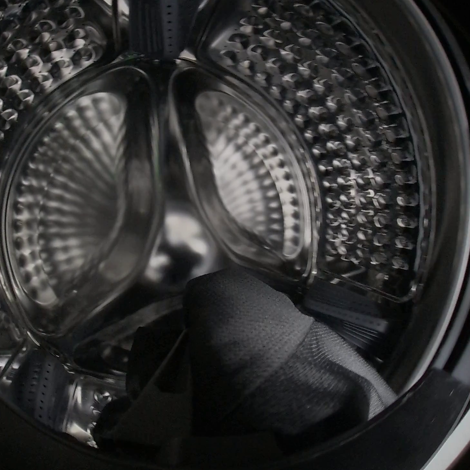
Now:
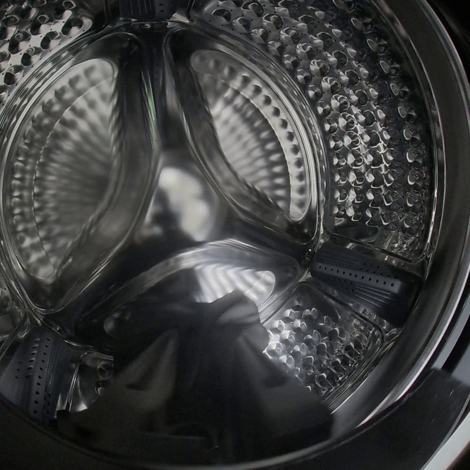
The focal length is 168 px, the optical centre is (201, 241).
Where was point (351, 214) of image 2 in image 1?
[342, 252]
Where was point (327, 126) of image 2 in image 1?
[323, 169]
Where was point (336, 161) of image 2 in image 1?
[329, 202]
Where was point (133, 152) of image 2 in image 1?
[137, 190]
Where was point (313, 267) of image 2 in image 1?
[304, 303]
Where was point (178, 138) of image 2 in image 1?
[179, 176]
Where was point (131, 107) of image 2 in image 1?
[137, 143]
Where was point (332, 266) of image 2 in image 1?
[322, 304]
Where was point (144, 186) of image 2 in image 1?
[145, 224]
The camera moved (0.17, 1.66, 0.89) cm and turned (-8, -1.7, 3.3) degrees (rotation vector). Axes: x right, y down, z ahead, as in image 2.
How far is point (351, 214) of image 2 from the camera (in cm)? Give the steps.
In image 1: (342, 252)
Lens distortion: too large to triangulate
Depth by eye ≈ 19.7 cm
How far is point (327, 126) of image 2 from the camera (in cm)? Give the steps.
In image 1: (323, 169)
Lens distortion: too large to triangulate
Depth by eye ≈ 17.2 cm
